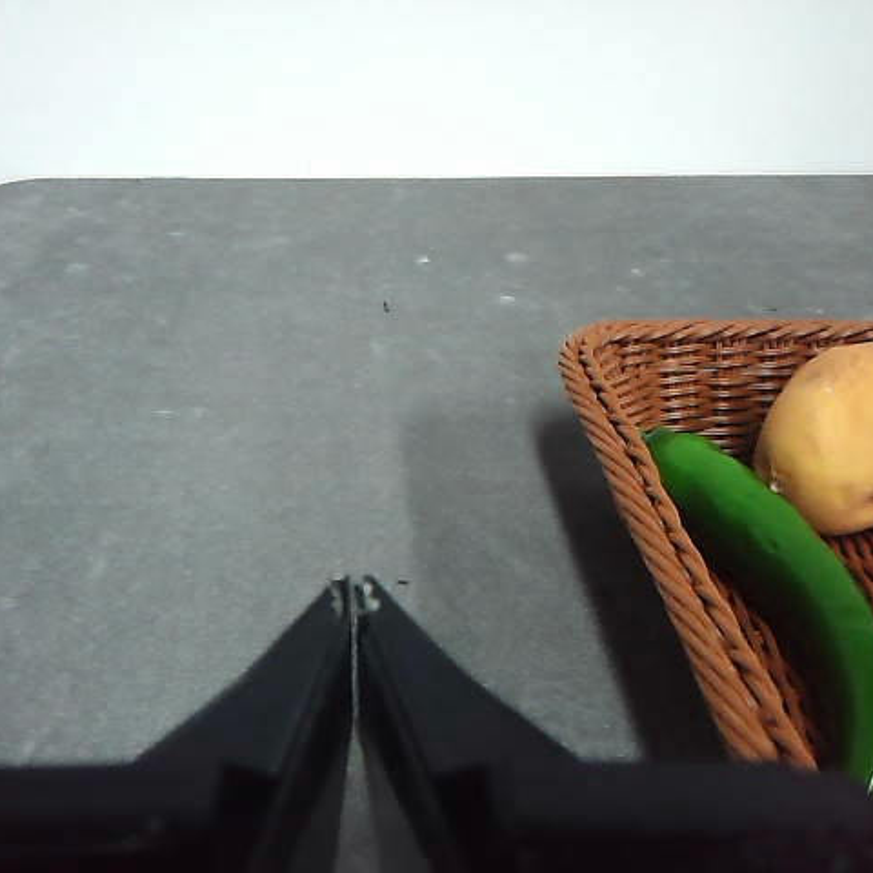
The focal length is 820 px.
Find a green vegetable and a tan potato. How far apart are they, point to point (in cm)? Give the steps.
Green vegetable: at (790, 577), depth ≈ 25.5 cm
Tan potato: at (839, 446), depth ≈ 27.8 cm
Difference in the image plane ≈ 4.9 cm
Depth difference = 27.8 - 25.5 = 2.3 cm
Total distance = √(difference in the image plane² + depth difference²) = √(4.9² + 2.3²) = 5.4 cm
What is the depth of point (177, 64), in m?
0.674
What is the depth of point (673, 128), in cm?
72.0
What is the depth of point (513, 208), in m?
0.666
